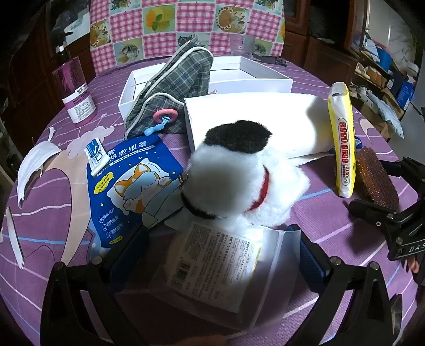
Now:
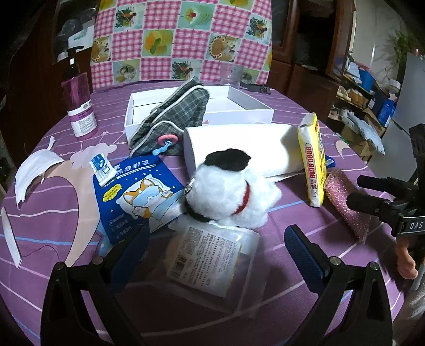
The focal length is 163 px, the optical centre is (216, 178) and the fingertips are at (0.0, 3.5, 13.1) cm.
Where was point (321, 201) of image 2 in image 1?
[351, 191]
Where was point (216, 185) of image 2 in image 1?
[221, 173]
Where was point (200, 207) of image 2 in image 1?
[200, 202]
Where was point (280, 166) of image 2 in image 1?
[306, 145]
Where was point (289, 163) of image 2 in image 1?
[316, 141]
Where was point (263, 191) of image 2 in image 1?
[287, 180]
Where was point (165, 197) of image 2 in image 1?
[162, 186]
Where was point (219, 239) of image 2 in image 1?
[231, 240]
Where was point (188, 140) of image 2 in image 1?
[186, 113]
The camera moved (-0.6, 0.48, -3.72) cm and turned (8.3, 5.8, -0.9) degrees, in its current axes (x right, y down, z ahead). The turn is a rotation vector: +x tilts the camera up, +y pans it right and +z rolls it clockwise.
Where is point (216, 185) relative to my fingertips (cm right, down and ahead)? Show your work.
Same point in image 1: (221, 173)
Lens distortion: small
Without the rotation = (221, 173) rotated by (-8.3, -5.8, 0.9) degrees = (204, 197)
Parallax in x = 204 − 216 = -12 px
Pixels from centre = 204 − 216 = -12 px
Depth = (focal length × move right − pixels from centre × move ahead) / parallax = (163 × (-0.6) − (-12) × (-3.72)) / (-12) = (-97.8 − 44.64) / (-12) = -142.44 / (-12) = 11.9 cm
Right of the camera = (x − centre x) × depth / focal length = (216 − 216) × 11.9 / 163 = 0.0 cm
Down from the camera = (y − centre y) × depth / focal length = (185 − 178) × 11.9 / 163 = 0.5 cm
Offset = (right, down, depth) − fingertips = (0.0, 0.5, 11.9) − (0.0, 3.5, 13.1) = (0.0, -3.0, -1.2) cm
If I closed now, would that point be between the fingertips? no
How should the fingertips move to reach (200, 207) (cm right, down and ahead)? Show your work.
Same point in image 1: (200, 202)
Lens distortion: small
Without the rotation = (200, 202) rotated by (-8.3, -5.8, 0.9) degrees = (182, 227)
Parallax in y = 227 − 207 = 20 px
Pixels from centre = 227 − 178 = 49 px
Depth = (focal length × move down − pixels from centre × move ahead) / parallax = (163 × 0.48 − 49 × (-3.72)) / 20 = (78.24 − (-182.28)) / 20 = 260.52 / 20 = 13.0 cm
Right of the camera = (x − centre x) × depth / focal length = (200 − 216) × 13.0 / 163 = -1.3 cm
Down from the camera = (y − centre y) × depth / focal length = (207 − 178) × 13.0 / 163 = 2.3 cm
Offset = (right, down, depth) − fingertips = (-1.3, 2.3, 13.0) − (0.0, 3.5, 13.1) = (-1.3, -1.2, -0.1) cm
If I closed now, would that point be between the fingertips? maybe
